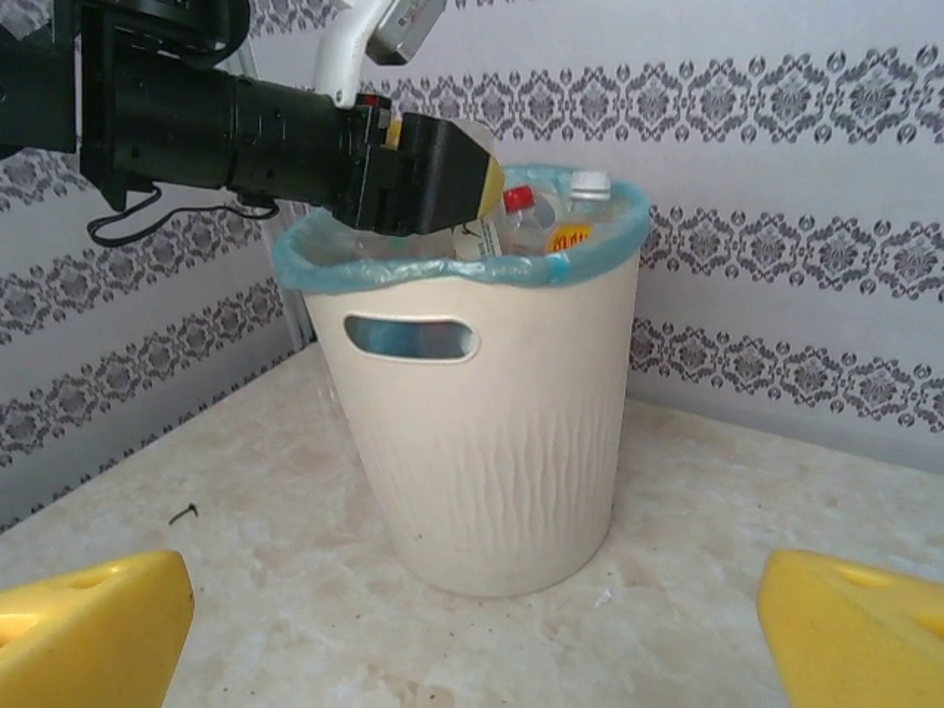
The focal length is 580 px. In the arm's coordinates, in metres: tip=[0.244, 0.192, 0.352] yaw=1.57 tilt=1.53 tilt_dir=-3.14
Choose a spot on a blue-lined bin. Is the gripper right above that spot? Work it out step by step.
Blue-lined bin: at (487, 428)
Going straight down, the gripper lands: below the picture
Offset right in the picture ≈ -0.005 m
Offset up in the picture ≈ 0.239 m
Picture right, in the arm's axes = (cos(yaw), sin(yaw)) = (cos(1.57), sin(1.57)) = (0.001, 1.000)
Picture up, in the arm's axes = (-sin(yaw), cos(yaw)) = (-1.000, 0.001)
Move = offset right × picture right + offset up × picture up = -0.005 × (0.001, 1.000) + 0.239 × (-1.000, 0.001) = (-0.239, -0.005) m
Target = tip + move = (0.244, 0.192) + (-0.239, -0.005) = (0.005, 0.187) m
Distance to move = √((-0.239)² + (-0.005)²) = 0.239 m
Lined up (within 0.02 m)? 0.239 ≥ 0.02, so no
